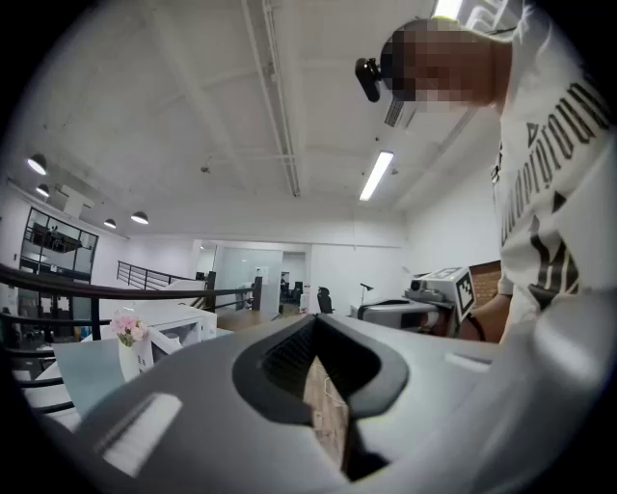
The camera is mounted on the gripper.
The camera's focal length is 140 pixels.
Question: I'd like the distance from the camera to the point at (282, 143). [meters]
Answer: 2.23

Question: Distance from camera to the point at (204, 228) minus distance to the point at (355, 163): what is it (meters)?
Answer: 1.04

Question: The point at (204, 228) is how far from the point at (229, 183) (meters)?
Answer: 1.47

Question: In the actual world, the point at (329, 286) is how far from the point at (408, 278) (meters)?
Answer: 2.05

Question: depth check: the point at (408, 278) beyond the point at (185, 202)? Write 1 for yes and 0 for no.
Answer: 0

Question: Could you estimate how far the point at (229, 183) is from the camera (meters)?
Answer: 3.52

